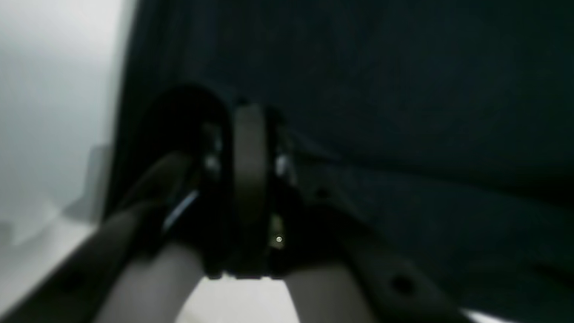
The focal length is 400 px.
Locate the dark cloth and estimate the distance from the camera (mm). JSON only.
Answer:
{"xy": [425, 15], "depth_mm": 209}

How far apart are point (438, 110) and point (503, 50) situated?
0.164 ft

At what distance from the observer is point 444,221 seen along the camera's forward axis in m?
0.189

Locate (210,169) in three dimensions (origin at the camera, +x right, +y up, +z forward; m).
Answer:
(-0.018, -0.002, 0.095)

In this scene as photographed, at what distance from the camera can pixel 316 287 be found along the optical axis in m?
0.084

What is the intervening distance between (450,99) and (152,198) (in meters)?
0.172

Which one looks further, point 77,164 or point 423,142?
point 423,142

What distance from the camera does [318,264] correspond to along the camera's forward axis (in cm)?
8.2

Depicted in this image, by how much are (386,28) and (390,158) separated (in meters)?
0.065

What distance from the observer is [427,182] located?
192 millimetres

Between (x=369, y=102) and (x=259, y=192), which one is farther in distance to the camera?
(x=369, y=102)

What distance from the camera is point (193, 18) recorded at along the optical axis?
0.561 feet

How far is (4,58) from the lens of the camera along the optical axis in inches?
5.56

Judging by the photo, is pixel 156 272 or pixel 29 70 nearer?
pixel 156 272

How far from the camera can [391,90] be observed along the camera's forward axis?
20.2cm

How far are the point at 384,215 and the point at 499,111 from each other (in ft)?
0.286

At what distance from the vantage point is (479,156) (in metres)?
0.212

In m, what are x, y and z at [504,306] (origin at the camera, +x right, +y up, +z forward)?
(0.095, -0.064, 0.195)
